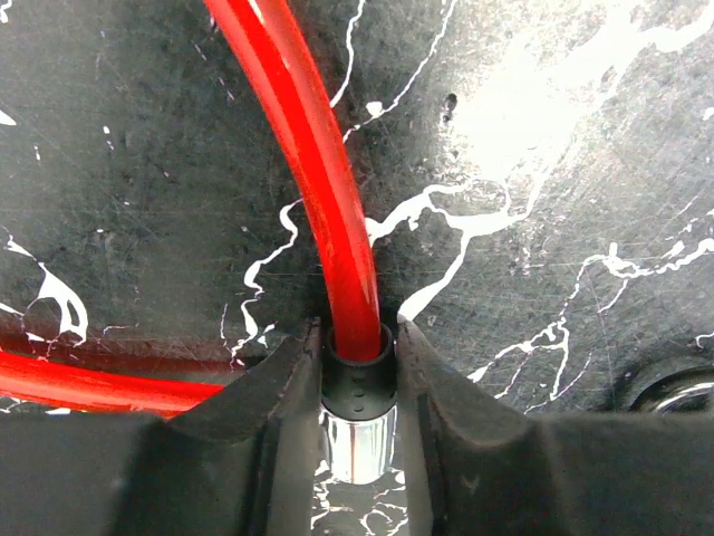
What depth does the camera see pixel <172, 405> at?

Approx. 15.9 centimetres.

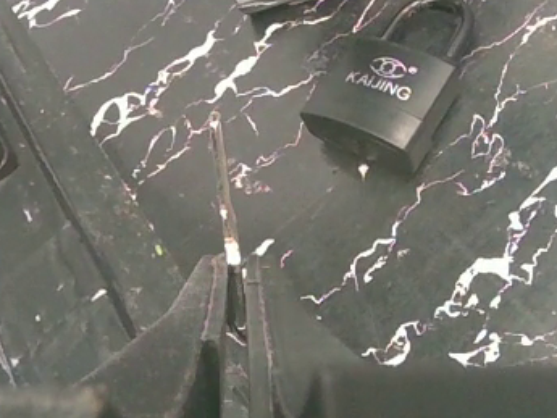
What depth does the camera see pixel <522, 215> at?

Approx. 28.4 centimetres.

